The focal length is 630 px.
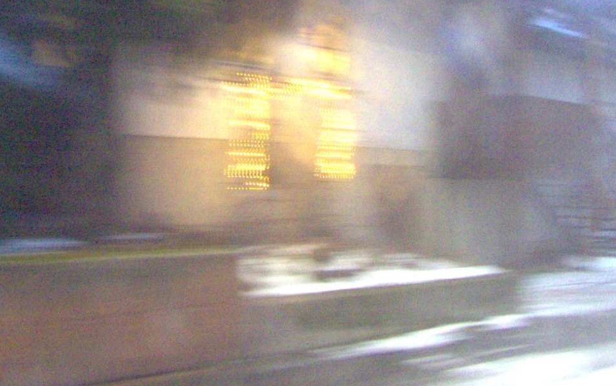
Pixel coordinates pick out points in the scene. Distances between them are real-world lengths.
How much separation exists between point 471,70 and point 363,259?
19.9 feet

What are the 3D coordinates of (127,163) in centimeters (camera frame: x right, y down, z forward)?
(-193, -30, 661)

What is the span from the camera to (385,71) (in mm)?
9602

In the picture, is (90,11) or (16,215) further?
(16,215)

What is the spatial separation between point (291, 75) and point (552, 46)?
22.6ft

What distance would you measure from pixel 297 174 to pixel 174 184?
178cm

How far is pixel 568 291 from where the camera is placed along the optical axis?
335 inches

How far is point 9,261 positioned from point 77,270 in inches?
17.5

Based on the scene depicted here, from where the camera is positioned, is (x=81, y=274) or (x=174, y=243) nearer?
(x=81, y=274)

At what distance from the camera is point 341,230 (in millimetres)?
8558

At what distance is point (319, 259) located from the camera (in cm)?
606

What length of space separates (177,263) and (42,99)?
4323mm

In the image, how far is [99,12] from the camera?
4.21 m

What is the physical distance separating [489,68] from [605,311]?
531 centimetres

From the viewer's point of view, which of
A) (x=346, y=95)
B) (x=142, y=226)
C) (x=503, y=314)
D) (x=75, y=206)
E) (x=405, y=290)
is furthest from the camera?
(x=346, y=95)

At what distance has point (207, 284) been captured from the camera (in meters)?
4.77

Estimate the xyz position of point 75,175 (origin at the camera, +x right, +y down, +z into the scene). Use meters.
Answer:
(-1.93, -0.13, 5.10)

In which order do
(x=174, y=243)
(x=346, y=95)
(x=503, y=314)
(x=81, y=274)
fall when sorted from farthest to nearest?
(x=346, y=95)
(x=503, y=314)
(x=174, y=243)
(x=81, y=274)

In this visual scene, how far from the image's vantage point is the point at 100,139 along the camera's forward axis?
5.39 metres

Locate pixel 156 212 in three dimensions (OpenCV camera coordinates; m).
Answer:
(-1.69, 0.21, 6.92)

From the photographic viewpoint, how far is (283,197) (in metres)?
8.14

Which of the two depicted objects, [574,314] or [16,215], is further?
[574,314]

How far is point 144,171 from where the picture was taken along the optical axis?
6.84 metres
